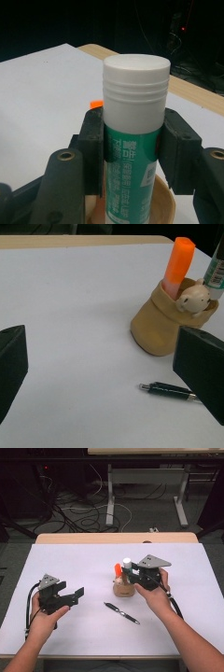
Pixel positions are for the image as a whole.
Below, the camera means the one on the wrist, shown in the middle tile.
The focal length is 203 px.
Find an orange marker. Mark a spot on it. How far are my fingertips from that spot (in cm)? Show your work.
Where the fingertips would meet: at (106, 339), depth: about 11.2 cm
Orange marker: at (178, 263), depth: about 19.9 cm
Ahead = object depth - fingertip depth = 19.9 - 11.2 = 8.7 cm
Right of the fingertips: about 8.0 cm
Down from the fingertips: about -7.3 cm
Total distance = sqrt(ahead^2 + right^2 + down^2) = sqrt(8.7^2 + 8.0^2 + (-7.3)^2) = 13.9 cm
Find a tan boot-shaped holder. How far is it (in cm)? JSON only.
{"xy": [158, 323], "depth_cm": 23.4}
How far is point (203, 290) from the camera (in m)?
0.19
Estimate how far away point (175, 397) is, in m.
0.22
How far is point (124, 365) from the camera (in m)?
0.24
